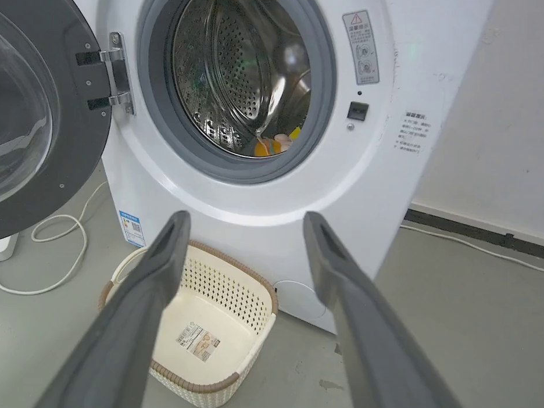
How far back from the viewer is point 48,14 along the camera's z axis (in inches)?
14.10

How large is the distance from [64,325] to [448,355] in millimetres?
847

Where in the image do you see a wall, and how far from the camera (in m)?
[525,141], 0.783 m

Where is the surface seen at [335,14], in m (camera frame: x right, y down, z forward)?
(0.074, -0.222, 0.339)

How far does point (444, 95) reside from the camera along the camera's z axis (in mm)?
326

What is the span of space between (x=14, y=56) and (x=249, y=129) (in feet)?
2.02

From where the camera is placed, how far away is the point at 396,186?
39.9 cm

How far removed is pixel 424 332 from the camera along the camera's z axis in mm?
679

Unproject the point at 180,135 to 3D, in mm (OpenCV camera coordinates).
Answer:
(-176, -132, 534)

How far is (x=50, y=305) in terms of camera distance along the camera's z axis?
614mm

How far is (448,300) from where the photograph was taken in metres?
0.76

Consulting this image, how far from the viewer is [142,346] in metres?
0.07

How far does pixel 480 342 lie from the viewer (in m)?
0.67

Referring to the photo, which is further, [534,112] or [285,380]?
[534,112]

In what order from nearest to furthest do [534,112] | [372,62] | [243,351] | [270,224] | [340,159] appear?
[372,62]
[340,159]
[270,224]
[243,351]
[534,112]

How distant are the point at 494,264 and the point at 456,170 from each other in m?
0.29

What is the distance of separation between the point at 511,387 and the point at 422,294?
24.2 centimetres

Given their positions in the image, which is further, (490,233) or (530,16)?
(490,233)
